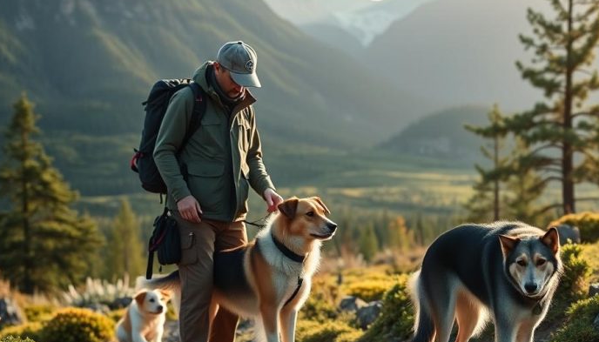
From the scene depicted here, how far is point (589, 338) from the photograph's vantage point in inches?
271

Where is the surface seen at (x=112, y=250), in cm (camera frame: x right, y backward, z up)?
(-1595, -5865, -680)

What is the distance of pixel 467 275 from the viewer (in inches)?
233

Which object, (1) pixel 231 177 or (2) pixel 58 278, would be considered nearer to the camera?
(1) pixel 231 177

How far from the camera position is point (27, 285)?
1163 inches

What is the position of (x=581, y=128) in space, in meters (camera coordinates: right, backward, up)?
(9.91, -23.59, 1.50)

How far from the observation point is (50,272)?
97.0 feet

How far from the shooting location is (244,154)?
784 cm

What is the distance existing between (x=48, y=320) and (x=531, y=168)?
18.5 m

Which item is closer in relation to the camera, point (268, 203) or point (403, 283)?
point (268, 203)

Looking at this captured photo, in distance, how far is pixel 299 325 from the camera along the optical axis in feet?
38.3

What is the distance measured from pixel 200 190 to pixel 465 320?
3109 millimetres

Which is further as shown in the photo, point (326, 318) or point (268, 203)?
point (326, 318)

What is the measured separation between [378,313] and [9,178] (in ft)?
71.3

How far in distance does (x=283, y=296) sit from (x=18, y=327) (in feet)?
35.1

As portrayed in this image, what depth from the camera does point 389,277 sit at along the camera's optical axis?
17.6m

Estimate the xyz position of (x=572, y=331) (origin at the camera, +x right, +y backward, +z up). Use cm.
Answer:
(290, -705, -170)

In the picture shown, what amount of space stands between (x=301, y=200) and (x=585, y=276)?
4.23 metres

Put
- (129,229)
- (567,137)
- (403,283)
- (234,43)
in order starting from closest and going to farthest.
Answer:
(234,43)
(403,283)
(567,137)
(129,229)

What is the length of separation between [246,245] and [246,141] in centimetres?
120

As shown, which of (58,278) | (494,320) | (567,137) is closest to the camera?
(494,320)

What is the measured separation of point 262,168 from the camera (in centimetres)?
807

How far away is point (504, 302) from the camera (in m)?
5.44
